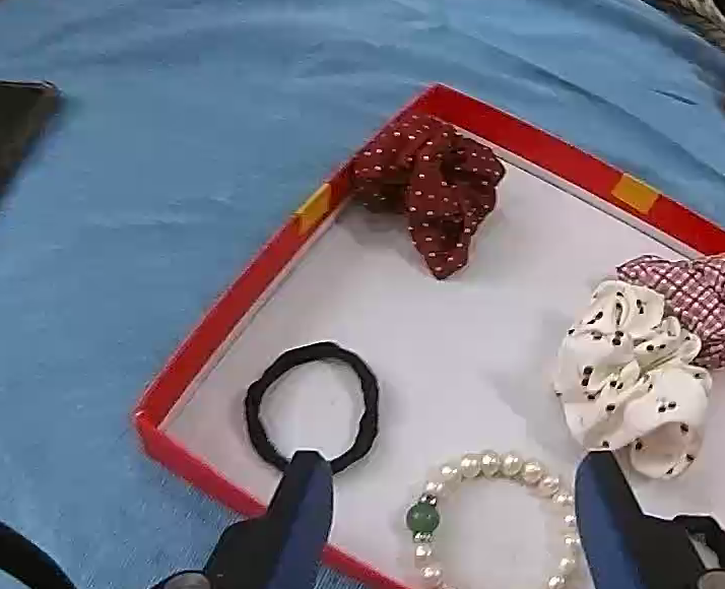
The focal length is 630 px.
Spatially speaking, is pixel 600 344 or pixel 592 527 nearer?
pixel 592 527

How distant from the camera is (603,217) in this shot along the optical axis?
34.6 centimetres

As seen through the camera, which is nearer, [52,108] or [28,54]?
[52,108]

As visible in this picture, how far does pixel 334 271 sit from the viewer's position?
0.284 m

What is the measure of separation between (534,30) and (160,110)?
0.329 m

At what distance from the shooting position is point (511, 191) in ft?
1.124

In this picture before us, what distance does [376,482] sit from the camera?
8.88 inches

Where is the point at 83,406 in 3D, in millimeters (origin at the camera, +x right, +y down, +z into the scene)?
(-111, 43, 228)

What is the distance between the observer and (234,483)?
0.648 feet

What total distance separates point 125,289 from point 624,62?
0.451 metres

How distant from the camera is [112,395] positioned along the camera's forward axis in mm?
233

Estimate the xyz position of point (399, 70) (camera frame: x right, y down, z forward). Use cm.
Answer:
(2.2, -15.1, 40.5)

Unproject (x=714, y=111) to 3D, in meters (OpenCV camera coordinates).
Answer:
(0.313, -0.170, 0.486)

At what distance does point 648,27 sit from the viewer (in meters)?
0.527

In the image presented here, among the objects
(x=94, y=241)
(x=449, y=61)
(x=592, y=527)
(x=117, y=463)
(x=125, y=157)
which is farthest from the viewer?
(x=449, y=61)

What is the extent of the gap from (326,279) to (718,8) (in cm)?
58.3

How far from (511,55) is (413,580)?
393 millimetres

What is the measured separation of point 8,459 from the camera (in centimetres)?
21.0

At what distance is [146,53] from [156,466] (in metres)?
0.272

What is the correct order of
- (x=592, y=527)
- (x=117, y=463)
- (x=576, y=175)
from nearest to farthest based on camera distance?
(x=592, y=527) → (x=117, y=463) → (x=576, y=175)

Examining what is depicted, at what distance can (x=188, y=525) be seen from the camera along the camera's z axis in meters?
0.207

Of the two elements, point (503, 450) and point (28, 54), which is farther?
point (28, 54)

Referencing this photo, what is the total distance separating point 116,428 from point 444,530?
130 mm
